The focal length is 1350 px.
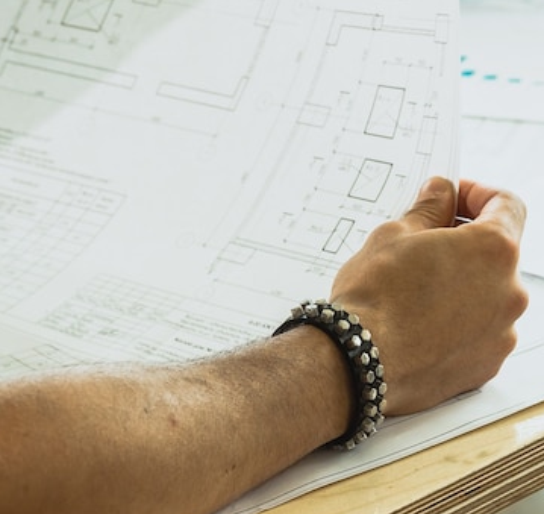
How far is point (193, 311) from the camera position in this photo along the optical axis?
0.83 m

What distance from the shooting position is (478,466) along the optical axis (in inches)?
27.2

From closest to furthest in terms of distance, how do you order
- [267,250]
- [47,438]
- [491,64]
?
1. [47,438]
2. [267,250]
3. [491,64]

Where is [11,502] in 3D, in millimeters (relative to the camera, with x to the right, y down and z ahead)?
(-117, 111, 599)

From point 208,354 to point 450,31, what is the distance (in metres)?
0.26

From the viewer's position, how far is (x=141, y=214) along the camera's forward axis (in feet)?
3.01

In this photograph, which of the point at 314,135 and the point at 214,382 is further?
the point at 314,135

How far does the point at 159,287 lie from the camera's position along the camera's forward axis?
86 cm

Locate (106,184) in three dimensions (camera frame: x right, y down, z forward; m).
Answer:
(-0.12, -0.05, 0.95)

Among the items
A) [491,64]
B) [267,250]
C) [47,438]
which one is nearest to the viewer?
[47,438]

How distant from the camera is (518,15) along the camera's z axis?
1338 millimetres

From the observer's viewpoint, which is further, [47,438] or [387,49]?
[387,49]

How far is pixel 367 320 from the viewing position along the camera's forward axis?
2.45ft

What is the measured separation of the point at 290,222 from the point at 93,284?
5.3 inches

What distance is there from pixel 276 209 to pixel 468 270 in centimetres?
16

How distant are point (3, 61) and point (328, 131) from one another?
0.32 meters

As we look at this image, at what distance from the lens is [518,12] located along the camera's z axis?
1.35 meters

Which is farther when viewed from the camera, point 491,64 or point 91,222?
point 491,64

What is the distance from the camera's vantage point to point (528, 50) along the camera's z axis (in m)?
1.24

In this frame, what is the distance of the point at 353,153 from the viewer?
861mm

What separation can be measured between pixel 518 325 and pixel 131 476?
0.30 meters

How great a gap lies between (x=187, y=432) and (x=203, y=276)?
21cm

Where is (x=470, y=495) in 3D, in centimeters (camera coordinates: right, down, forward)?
(10, 12, 69)
